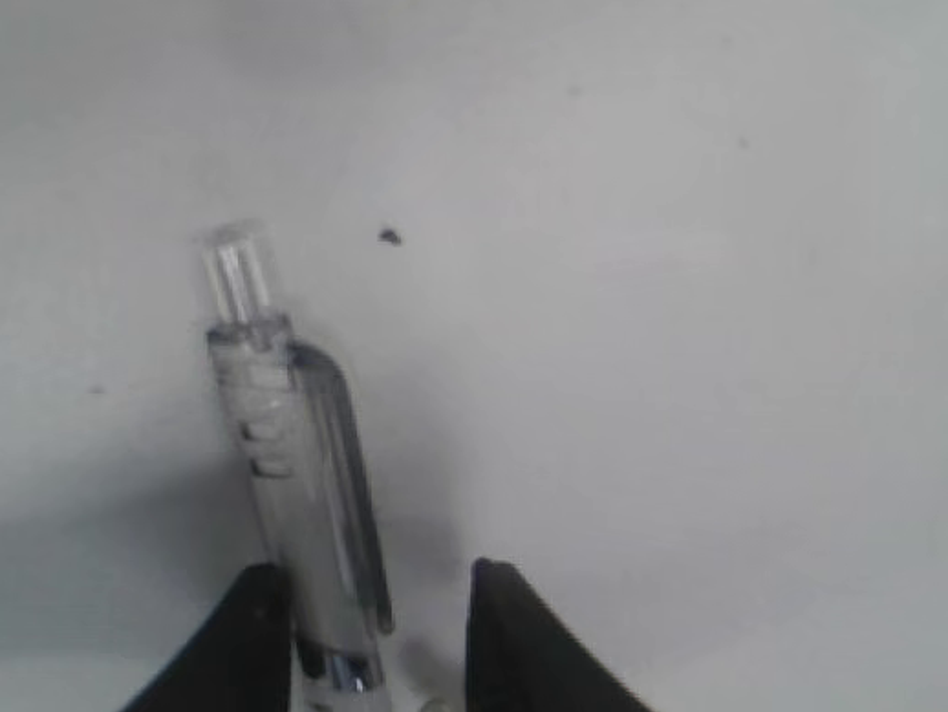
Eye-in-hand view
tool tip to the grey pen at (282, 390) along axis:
0.6 centimetres
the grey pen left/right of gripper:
Left
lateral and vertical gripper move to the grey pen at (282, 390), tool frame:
Left: 1.3 centimetres / up: 3.2 centimetres
